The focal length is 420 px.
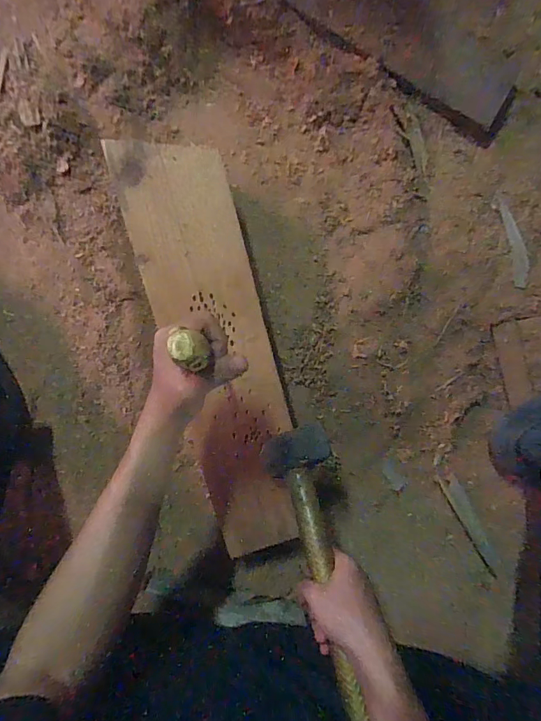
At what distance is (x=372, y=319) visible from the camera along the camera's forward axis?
0.56m

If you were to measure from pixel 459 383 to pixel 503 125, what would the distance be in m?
0.34

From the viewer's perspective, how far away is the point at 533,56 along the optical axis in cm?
56.8

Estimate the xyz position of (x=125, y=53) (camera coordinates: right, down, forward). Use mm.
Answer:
(-177, -372, 544)

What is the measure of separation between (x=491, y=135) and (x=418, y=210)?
15.0cm

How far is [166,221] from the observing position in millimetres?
481

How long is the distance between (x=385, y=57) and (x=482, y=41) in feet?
0.41

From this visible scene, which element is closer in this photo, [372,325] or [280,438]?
[280,438]

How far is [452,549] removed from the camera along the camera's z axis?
598 mm

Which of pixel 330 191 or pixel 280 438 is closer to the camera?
pixel 280 438

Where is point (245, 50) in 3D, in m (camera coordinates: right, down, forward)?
(-0.032, -0.388, 0.563)

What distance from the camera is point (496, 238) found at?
0.57 meters

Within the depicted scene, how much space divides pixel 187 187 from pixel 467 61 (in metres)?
0.40

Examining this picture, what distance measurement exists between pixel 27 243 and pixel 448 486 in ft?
2.19

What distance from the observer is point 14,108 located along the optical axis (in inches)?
21.27

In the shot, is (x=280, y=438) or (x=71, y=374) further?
(x=71, y=374)

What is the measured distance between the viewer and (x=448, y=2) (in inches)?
22.22

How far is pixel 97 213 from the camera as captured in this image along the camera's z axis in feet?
1.79

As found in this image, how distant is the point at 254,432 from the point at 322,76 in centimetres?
45.6

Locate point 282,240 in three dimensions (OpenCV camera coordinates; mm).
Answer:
(16, -155, 568)

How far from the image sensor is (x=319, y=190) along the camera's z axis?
575mm
